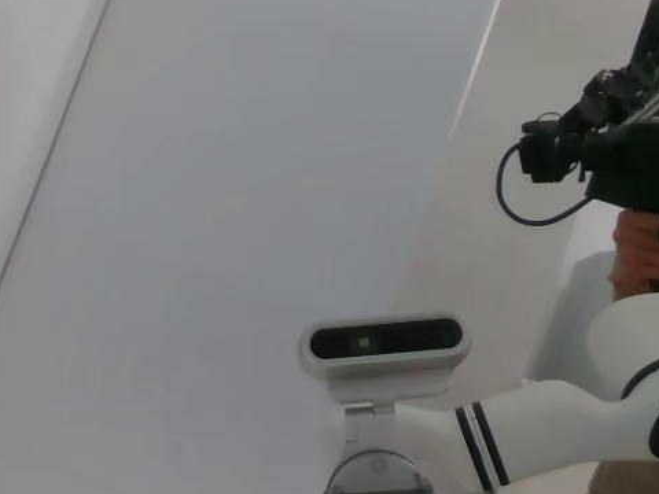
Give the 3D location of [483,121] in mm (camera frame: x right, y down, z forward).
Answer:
(332, -271, 1827)

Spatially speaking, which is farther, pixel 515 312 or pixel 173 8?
pixel 515 312

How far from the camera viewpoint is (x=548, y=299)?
69.92 inches

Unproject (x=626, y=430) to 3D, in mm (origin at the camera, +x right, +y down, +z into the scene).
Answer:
(199, 123, 568)

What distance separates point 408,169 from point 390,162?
0.02 m

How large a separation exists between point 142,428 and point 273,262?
19.9 cm

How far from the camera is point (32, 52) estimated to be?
0.73 meters

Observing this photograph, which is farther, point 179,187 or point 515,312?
point 515,312

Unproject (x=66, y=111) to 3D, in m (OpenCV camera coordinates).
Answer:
(-0.256, -0.132, 0.816)

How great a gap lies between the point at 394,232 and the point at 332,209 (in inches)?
2.46

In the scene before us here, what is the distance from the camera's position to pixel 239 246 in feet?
2.60

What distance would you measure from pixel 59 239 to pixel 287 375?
0.836ft

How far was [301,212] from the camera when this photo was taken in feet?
2.61

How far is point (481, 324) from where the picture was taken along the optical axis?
1.76 meters

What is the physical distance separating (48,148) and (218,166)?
16.7 centimetres

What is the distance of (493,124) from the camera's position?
5.987ft

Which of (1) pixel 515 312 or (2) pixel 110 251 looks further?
(1) pixel 515 312

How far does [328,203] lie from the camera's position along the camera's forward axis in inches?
31.37

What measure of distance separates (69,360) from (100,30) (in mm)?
323

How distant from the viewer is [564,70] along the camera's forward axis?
1.84 metres

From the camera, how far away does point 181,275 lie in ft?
2.60
